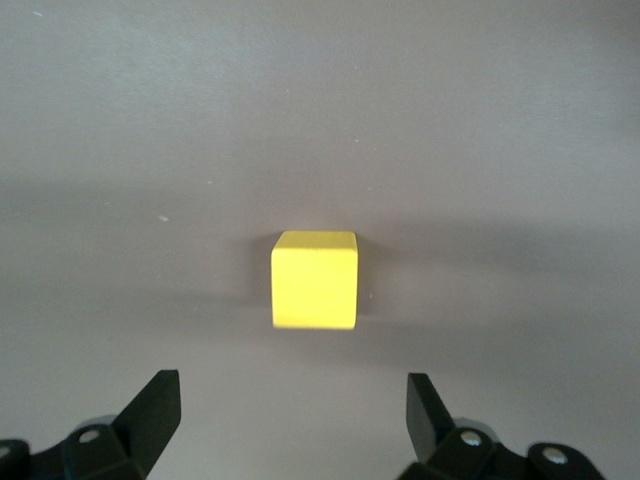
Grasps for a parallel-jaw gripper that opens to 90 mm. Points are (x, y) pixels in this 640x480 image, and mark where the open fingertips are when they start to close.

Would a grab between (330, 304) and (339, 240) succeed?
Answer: No

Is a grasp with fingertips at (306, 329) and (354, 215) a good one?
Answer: Yes

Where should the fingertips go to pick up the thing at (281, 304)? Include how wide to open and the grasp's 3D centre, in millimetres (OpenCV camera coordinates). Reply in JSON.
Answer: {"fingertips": [[262, 272], [372, 274]], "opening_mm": 73, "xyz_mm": [-4, 21, 255]}

